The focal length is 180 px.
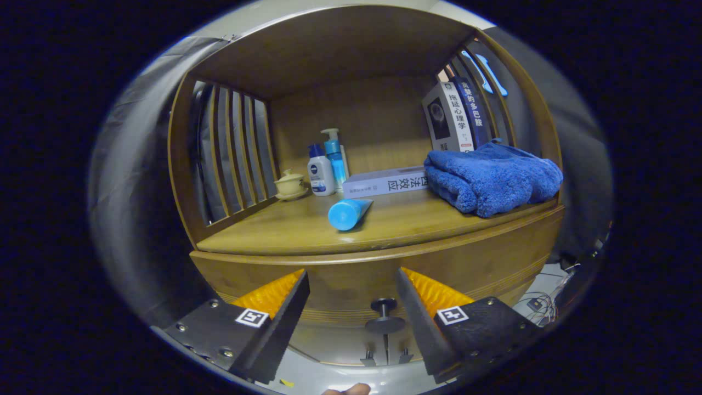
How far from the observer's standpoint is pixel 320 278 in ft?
0.47

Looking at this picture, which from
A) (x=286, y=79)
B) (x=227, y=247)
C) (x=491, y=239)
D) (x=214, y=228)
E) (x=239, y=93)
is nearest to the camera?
(x=491, y=239)

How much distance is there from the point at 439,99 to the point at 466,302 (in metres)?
0.40

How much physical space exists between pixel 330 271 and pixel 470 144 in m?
0.34

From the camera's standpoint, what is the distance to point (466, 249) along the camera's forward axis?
0.422 feet

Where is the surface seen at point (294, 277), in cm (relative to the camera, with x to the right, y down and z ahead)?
(-4.8, 6.5, 12.4)

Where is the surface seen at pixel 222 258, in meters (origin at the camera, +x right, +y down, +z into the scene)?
(-0.155, 0.071, 0.159)

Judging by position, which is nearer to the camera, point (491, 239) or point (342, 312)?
point (491, 239)

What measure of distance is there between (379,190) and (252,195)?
0.907 feet

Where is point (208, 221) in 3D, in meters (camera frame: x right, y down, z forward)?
(-0.521, 0.069, 0.477)

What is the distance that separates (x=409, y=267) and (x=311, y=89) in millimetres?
555

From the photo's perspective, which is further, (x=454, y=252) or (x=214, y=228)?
(x=214, y=228)

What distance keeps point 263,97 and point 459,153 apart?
53.5cm

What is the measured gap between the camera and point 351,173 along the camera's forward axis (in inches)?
18.74

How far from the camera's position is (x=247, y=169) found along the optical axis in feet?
1.12

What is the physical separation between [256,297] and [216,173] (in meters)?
0.29

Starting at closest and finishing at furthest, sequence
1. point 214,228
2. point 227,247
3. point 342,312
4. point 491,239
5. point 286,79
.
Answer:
point 491,239 < point 342,312 < point 227,247 < point 214,228 < point 286,79

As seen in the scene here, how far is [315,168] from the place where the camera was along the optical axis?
38.6 cm

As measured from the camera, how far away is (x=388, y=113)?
421mm

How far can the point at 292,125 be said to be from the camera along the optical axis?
0.45 metres

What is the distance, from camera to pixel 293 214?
0.28 meters

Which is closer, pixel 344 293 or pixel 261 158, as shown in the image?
pixel 344 293

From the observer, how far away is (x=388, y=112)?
0.42 m
